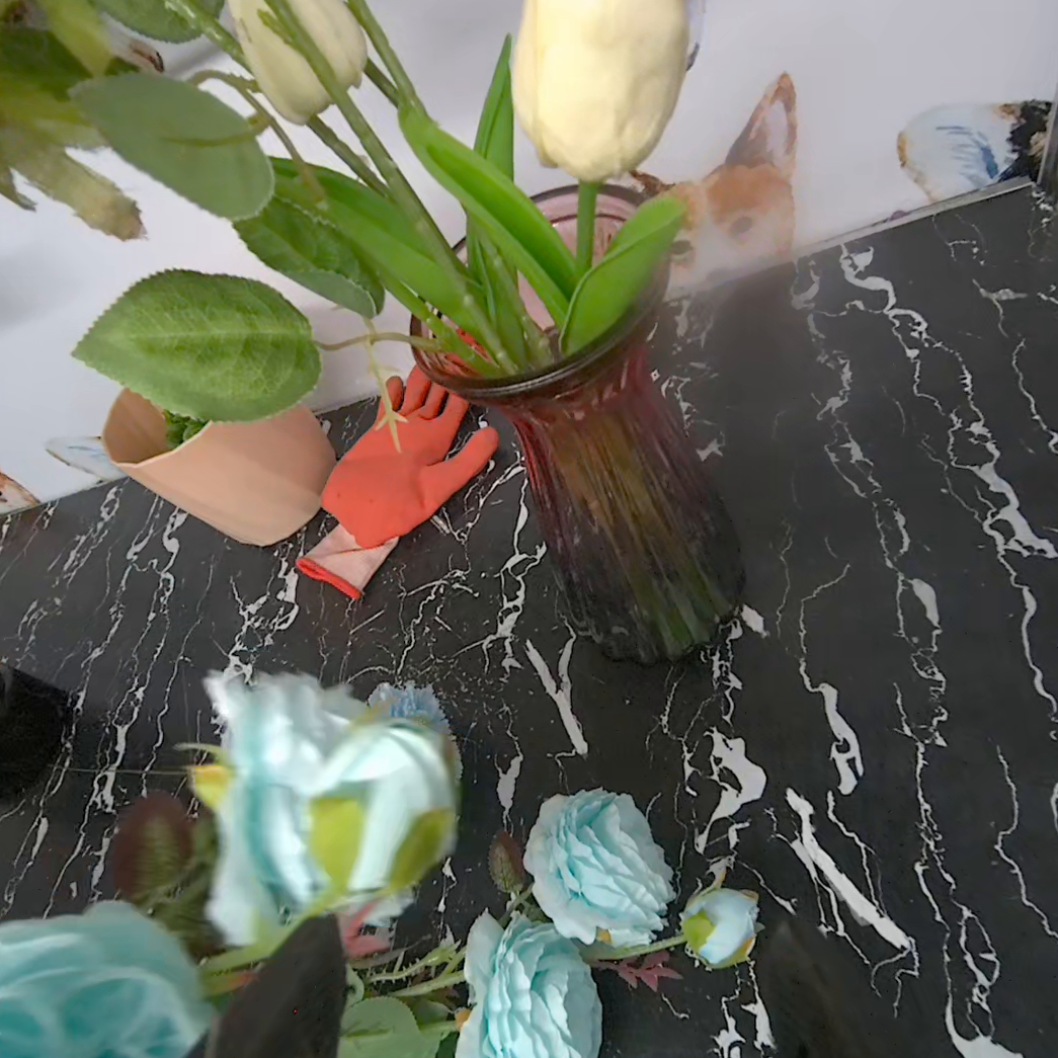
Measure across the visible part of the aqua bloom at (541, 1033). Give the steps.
Physical size ≈ 5.7 cm
Endpoints: (464, 1024), (601, 1041)
Size in the image = √((601 - 464)² + (1041 - 1024)²) = 138 px
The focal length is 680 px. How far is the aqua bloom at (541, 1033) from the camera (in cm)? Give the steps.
Distance from the camera = focal length · physical size / size in the image = 680 · 5.7 / 138 = 28.1 cm
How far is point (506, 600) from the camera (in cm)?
44.9
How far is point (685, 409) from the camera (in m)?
0.48
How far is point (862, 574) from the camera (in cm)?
37.4
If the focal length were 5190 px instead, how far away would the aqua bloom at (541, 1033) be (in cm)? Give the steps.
Distance from the camera = focal length · physical size / size in the image = 5190 · 5.7 / 138 = 214.4 cm
